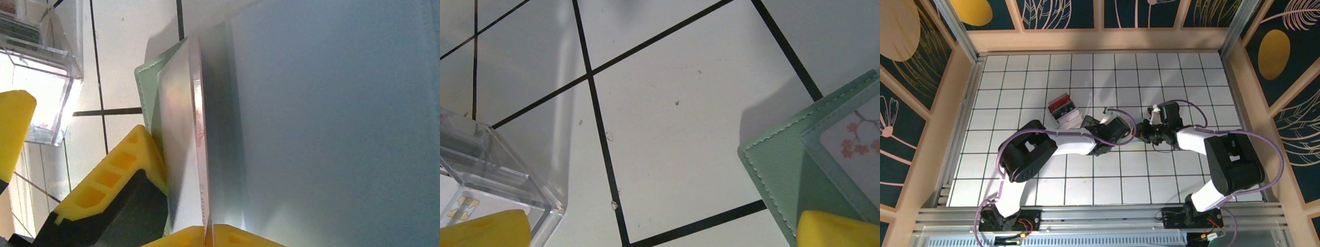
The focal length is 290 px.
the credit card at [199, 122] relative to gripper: Left: 0 centimetres, up: 3 centimetres and forward: 3 centimetres.
